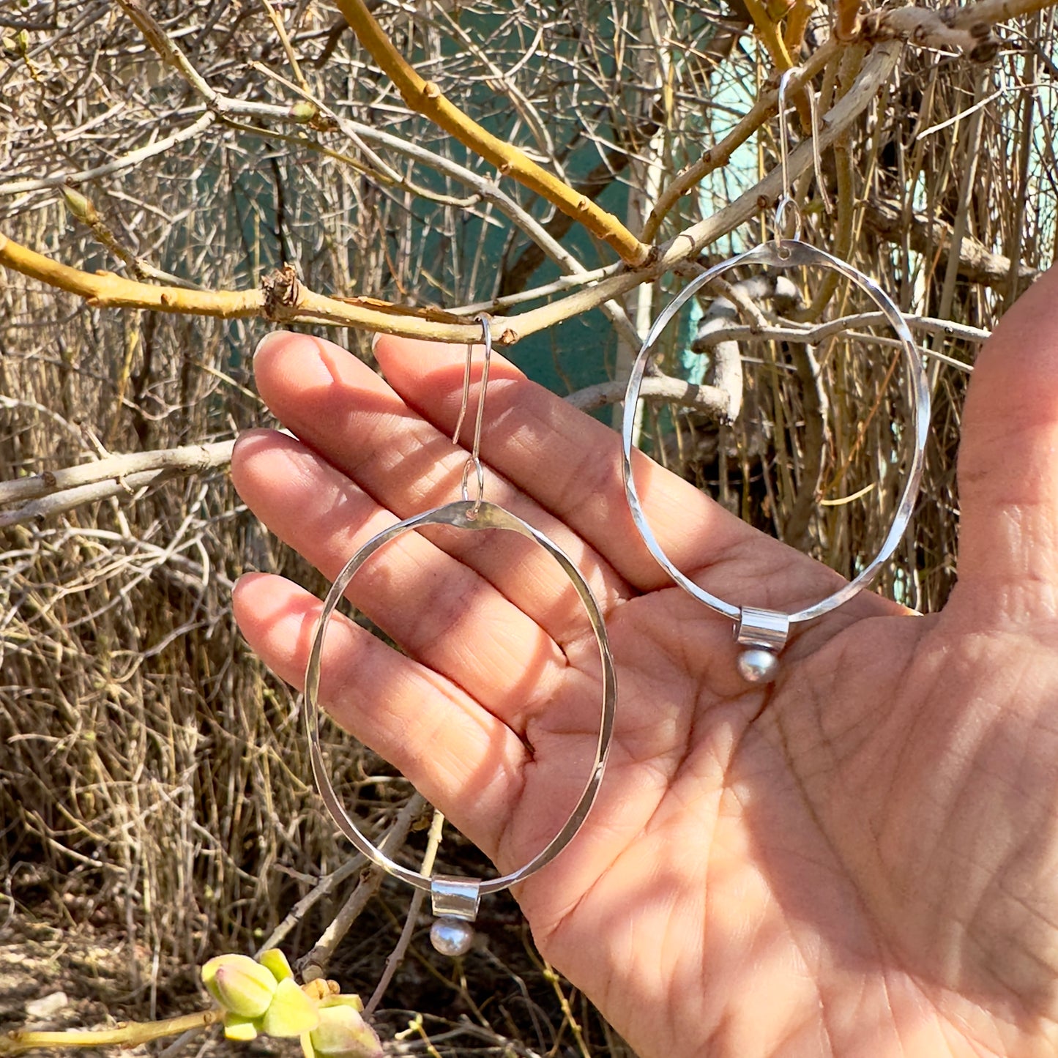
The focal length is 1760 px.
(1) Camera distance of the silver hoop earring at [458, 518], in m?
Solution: That's 0.247 m.
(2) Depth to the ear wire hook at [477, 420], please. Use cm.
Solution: Approximately 24.8 cm.
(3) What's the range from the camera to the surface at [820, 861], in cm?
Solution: It's roughly 23.6 cm from the lens.
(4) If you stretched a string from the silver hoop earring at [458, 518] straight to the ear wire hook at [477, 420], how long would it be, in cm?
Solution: About 1.4 cm.
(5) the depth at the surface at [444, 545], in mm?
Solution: That's 263 mm.
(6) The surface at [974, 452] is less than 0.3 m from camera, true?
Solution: yep
